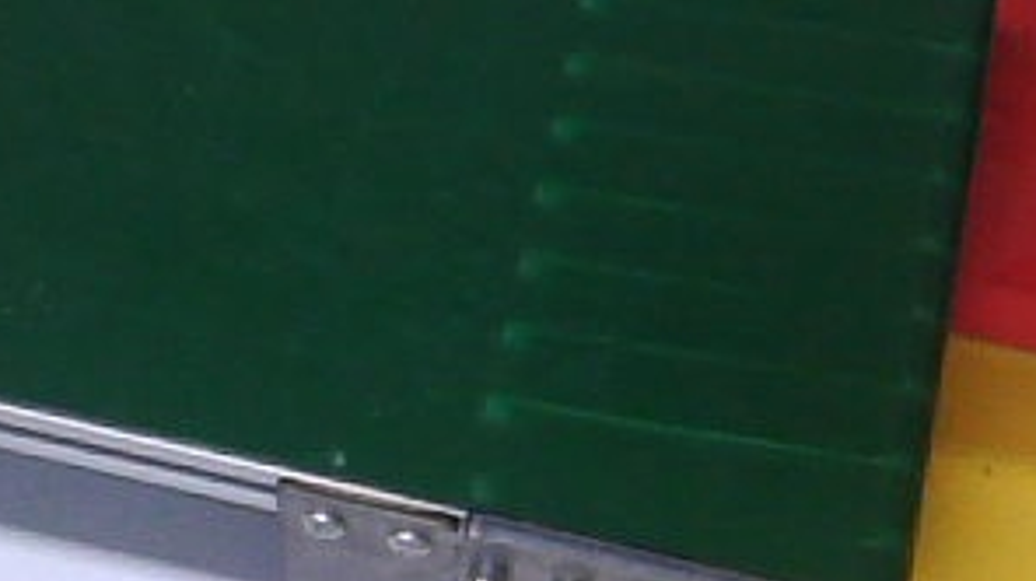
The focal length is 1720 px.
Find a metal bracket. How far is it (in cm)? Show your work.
Position in the image: (372, 558)
Edges: (283, 543), (458, 580)
Apparent size = sqrt((458 - 283)^2 + (580 - 543)^2) = 179 px
Real size ≈ 3.4 cm
Distance = focal length * real size / apparent size = 1720 * 3.4 / 179 = 32.7 cm
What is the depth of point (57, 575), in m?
0.366
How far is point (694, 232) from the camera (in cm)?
31.8
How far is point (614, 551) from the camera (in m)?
0.295
